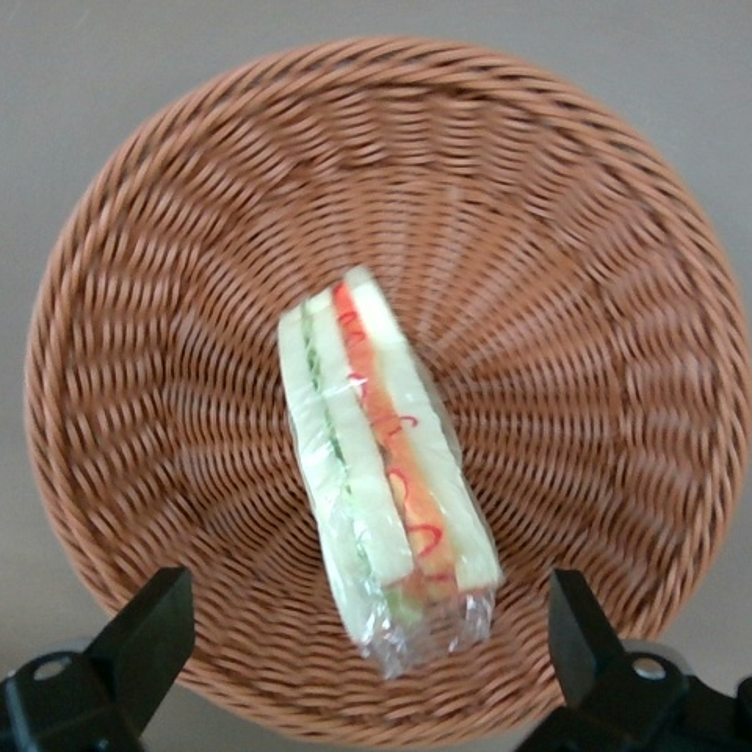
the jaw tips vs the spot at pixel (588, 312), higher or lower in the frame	lower
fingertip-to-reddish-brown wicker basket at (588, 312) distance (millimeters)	169
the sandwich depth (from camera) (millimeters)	183
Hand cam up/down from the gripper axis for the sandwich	up
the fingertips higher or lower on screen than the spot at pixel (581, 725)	higher
